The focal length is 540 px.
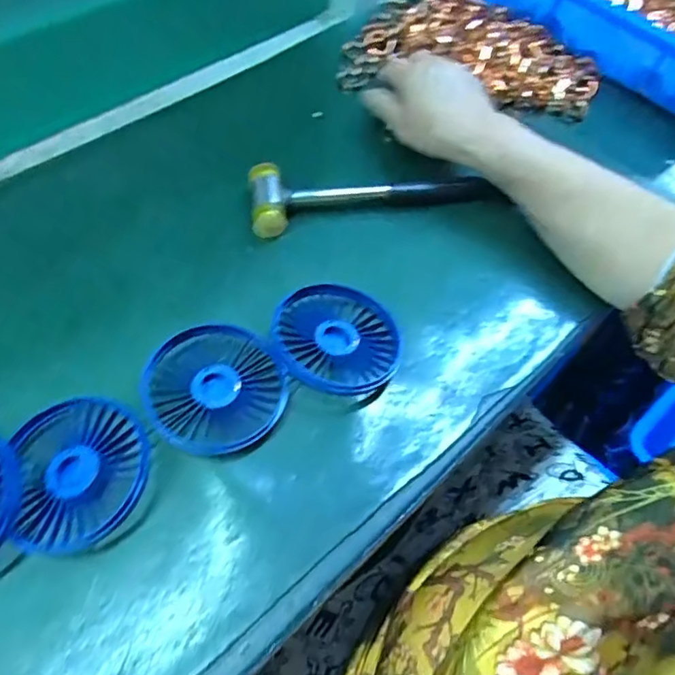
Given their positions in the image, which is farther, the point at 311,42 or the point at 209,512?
the point at 311,42

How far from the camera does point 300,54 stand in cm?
51.3

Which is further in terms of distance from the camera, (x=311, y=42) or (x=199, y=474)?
(x=311, y=42)

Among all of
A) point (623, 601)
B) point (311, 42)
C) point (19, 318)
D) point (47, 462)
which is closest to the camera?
point (623, 601)

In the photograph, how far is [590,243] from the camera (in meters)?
0.41

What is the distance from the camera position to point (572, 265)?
16.56 inches

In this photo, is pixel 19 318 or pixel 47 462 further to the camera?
pixel 19 318

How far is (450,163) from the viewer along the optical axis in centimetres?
43.2

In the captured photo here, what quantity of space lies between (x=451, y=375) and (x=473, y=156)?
0.17 metres

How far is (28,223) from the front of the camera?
40.1cm

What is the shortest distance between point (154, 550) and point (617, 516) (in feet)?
0.81

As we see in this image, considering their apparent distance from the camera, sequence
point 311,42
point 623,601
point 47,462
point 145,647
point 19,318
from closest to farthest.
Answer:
point 623,601
point 145,647
point 47,462
point 19,318
point 311,42

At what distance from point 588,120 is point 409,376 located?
0.35 metres

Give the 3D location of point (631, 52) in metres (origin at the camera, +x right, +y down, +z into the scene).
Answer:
(0.278, -0.269, 0.512)

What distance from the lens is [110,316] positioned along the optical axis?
37.8cm

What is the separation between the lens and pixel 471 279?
0.41 m

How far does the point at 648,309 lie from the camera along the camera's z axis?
1.242 feet

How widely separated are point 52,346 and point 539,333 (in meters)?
0.34

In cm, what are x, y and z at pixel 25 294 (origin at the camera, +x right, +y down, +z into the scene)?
(-21.7, -3.0, 37.8)

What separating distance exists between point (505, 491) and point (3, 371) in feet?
1.51

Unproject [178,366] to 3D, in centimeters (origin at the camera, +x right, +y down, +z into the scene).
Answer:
(-10.2, 1.9, 34.8)

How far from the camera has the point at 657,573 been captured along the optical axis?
0.24 metres

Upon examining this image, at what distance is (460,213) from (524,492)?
11.51 inches
